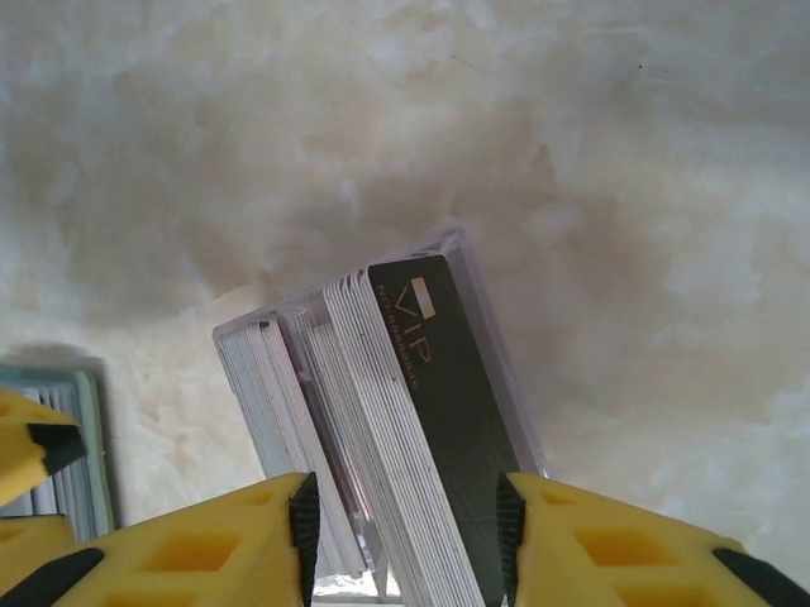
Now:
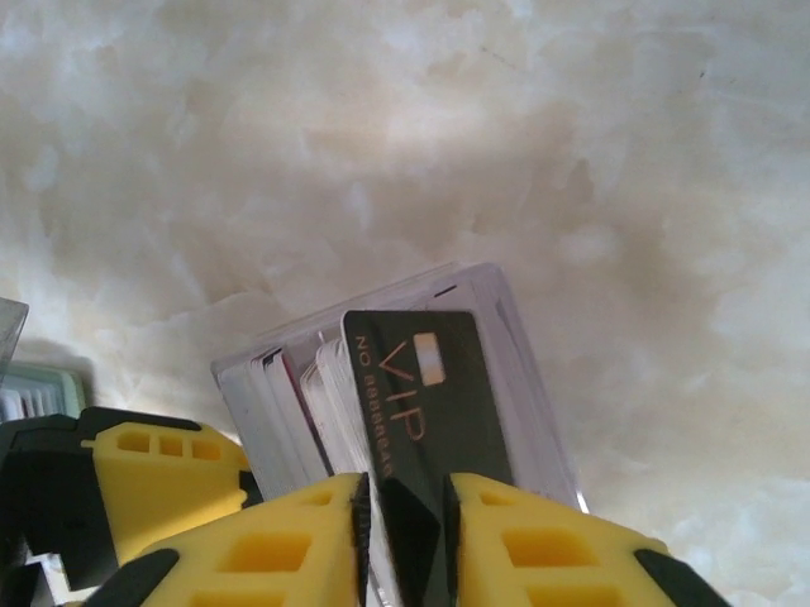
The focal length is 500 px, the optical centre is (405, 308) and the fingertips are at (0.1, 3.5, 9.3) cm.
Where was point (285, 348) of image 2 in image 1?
[280, 311]
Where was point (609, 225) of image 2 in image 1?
[570, 201]
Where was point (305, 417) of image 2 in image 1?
[297, 377]
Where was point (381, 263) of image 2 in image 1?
[371, 249]
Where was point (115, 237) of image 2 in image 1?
[129, 242]
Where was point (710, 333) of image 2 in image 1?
[666, 292]
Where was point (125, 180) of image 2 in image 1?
[139, 189]
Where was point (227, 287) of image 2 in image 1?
[231, 281]
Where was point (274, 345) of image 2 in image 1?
[272, 311]
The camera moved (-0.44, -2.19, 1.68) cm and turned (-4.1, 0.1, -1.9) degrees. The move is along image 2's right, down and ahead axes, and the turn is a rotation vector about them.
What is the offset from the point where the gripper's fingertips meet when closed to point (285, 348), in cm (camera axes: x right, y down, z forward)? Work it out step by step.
In image 1: (280, 311)
Lens distortion: small
With the camera's turn undone = (280, 311) rotated by (4.1, -0.1, 1.9) degrees = (279, 271)
Disparity in y = 271 − 348 = -77 px
Pixels from centre = 271 − 308 = -37 px
Depth = (focal length × move down − pixels from centre × move ahead) ÷ disparity = (500 × (-2.19) − (-37) × 1.68) ÷ (-77) = (-1095 − (-62.16)) ÷ (-77) = -1032.84 ÷ (-77) = 13.4 cm
Right of the camera = (x − centre x) × depth ÷ focal length = (285 − 405) × 13.4 ÷ 500 = -3.2 cm
Down from the camera = (y − centre y) × depth ÷ focal length = (348 − 308) × 13.4 ÷ 500 = 1.1 cm
Offset = (right, down, depth) − fingertips = (-3.2, 1.1, 13.4) − (0.1, 3.5, 9.3) = (-3.3, -2.4, 4.1) cm
Between the fingers? no
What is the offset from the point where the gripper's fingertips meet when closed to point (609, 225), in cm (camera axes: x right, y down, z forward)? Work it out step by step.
In image 1: (570, 201)
Lens distortion: small
With the camera's turn undone = (570, 201) rotated by (4.1, -0.1, 1.9) degrees = (576, 169)
Disparity in y = 169 − 225 = -56 px
Pixels from centre = 169 − 308 = -139 px
Depth = (focal length × move down − pixels from centre × move ahead) ÷ disparity = (500 × (-2.19) − (-139) × 1.68) ÷ (-56) = (-1095 − (-233.52)) ÷ (-56) = -861.48 ÷ (-56) = 15.4 cm
Right of the camera = (x − centre x) × depth ÷ focal length = (609 − 405) × 15.4 ÷ 500 = 6.3 cm
Down from the camera = (y − centre y) × depth ÷ focal length = (225 − 308) × 15.4 ÷ 500 = -2.6 cm
Offset = (right, down, depth) − fingertips = (6.3, -2.6, 15.4) − (0.1, 3.5, 9.3) = (6.2, -6.1, 6.1) cm
Between the fingers? no
